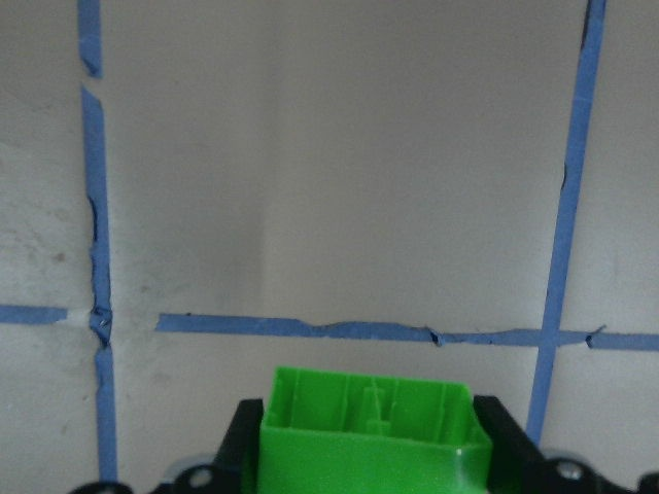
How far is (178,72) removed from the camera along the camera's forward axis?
0.224m

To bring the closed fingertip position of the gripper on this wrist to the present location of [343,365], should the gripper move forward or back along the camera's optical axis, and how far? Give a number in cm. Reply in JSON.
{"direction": "forward", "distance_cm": 9.9}

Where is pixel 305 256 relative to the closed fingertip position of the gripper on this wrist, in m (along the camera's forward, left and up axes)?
(0.086, 0.027, 0.053)

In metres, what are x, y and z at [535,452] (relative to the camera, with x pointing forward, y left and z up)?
(0.118, -0.050, -0.052)

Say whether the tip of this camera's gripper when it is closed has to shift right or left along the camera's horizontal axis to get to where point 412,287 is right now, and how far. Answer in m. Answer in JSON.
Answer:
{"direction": "right", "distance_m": 0.030}

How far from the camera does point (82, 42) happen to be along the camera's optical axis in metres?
0.219

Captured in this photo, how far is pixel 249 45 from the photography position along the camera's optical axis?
0.223m

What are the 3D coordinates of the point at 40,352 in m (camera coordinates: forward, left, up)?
(0.248, 0.155, -0.057)

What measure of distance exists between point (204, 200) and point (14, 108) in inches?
3.81

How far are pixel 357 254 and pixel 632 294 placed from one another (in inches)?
6.03

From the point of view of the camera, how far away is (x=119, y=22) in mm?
218

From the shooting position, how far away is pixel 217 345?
0.252 metres

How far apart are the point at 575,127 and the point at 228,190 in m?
0.177

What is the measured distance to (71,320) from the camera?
24.6cm

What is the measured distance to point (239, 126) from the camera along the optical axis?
0.231 meters

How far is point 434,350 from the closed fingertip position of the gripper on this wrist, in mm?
109

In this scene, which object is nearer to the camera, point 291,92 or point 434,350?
point 291,92

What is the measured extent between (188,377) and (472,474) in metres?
0.171

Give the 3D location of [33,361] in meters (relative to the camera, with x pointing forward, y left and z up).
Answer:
(0.249, 0.159, -0.062)

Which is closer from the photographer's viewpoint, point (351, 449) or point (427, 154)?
point (351, 449)

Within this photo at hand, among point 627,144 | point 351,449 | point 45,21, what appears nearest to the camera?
point 351,449

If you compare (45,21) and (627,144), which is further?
(627,144)

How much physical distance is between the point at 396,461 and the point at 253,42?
18.8 centimetres

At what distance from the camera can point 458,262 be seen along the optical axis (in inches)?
9.86

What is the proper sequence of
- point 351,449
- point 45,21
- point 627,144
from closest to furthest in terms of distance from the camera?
1. point 351,449
2. point 45,21
3. point 627,144

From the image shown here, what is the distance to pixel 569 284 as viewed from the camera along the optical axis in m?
0.256
